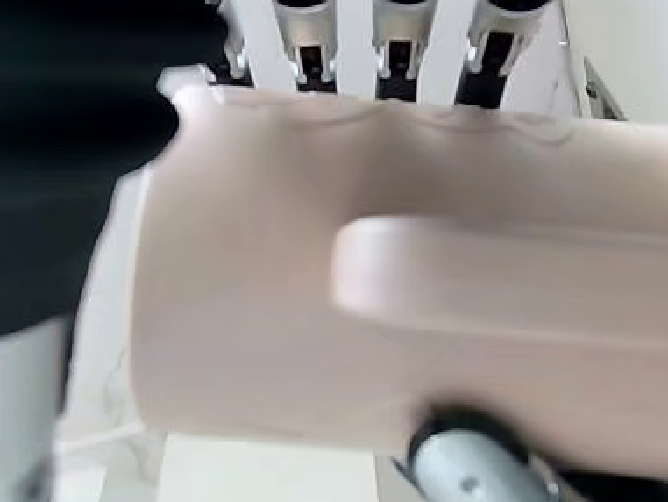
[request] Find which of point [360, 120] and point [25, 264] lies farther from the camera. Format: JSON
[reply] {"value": "point [360, 120]"}
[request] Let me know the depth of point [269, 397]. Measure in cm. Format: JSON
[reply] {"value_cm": 11.8}
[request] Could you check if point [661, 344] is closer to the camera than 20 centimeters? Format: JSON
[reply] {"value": true}
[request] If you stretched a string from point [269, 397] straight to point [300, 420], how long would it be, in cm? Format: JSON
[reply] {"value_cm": 0.9}
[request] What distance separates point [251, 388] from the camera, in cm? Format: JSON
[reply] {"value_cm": 11.8}
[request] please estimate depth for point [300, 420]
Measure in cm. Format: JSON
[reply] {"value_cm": 12.1}
